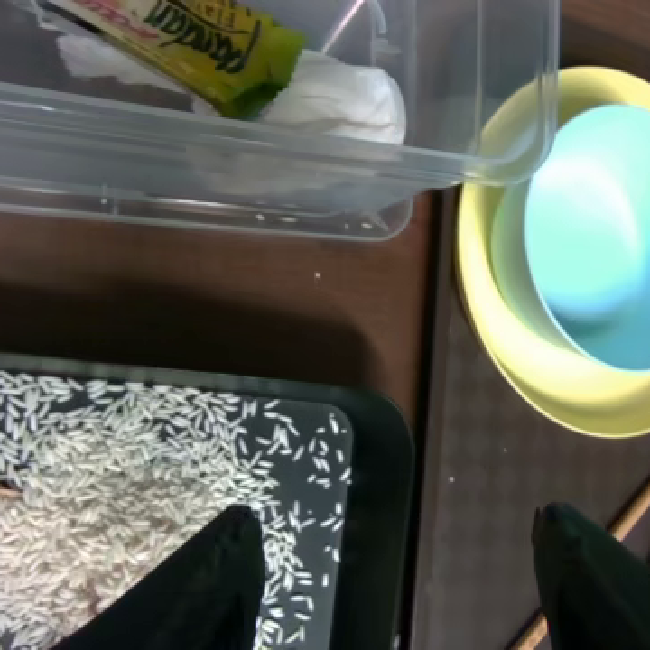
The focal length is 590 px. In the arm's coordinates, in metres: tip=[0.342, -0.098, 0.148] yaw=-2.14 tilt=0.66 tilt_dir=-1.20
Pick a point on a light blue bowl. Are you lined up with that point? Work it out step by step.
Light blue bowl: pixel (627, 217)
Spot straight below the gripper: (230, 430)
Gap right in the image: about 0.204 m
Gap up in the image: about 0.106 m
Image right, in the arm's axes = (cos(yaw), sin(yaw)) = (cos(-2.14), sin(-2.14)) = (-0.539, -0.842)
Image up, in the arm's axes = (-sin(yaw), cos(yaw)) = (0.842, -0.539)
Move = gap right * image right + gap up * image up = 0.204 * (-0.539, -0.842) + 0.106 * (0.842, -0.539) = (-0.021, -0.229) m
Goal = tip + move = (0.342, -0.098) + (-0.021, -0.229) = (0.321, -0.327) m
Distance to move = sqrt((-0.021)^2 + (-0.229)^2) = 0.230 m
Lined up (within 0.02 m)? 0.230 >= 0.02, so no
